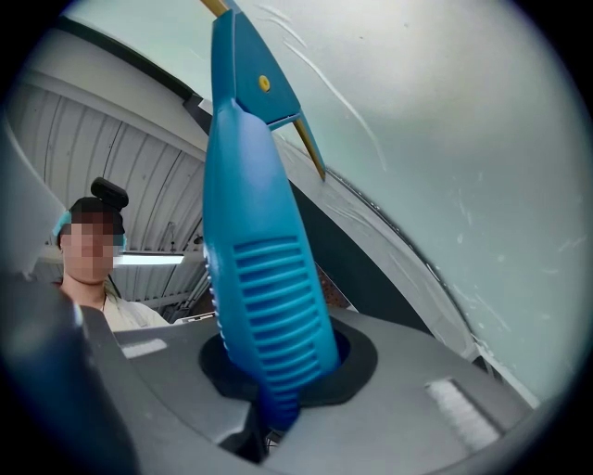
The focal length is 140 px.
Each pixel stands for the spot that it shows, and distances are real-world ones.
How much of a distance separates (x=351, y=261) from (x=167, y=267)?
325.1 cm

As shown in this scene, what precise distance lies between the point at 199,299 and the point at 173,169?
3.39 metres

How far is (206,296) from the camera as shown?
3.11 metres

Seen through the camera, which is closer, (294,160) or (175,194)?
(294,160)

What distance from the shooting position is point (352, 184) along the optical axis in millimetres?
194

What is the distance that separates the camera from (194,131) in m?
0.96

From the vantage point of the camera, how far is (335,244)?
215mm

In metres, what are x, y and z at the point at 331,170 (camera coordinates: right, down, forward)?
(0.061, -0.097, 0.211)

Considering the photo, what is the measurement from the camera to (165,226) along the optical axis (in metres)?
1.66

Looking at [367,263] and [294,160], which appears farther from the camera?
[294,160]

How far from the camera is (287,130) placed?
249 mm

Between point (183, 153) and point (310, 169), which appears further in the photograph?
point (183, 153)

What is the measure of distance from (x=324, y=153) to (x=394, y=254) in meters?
0.19

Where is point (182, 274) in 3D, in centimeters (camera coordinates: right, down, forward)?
(-244.1, 94.6, 258.3)

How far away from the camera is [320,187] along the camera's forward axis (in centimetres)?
22.1

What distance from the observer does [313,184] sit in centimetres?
22.5

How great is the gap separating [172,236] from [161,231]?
221 millimetres
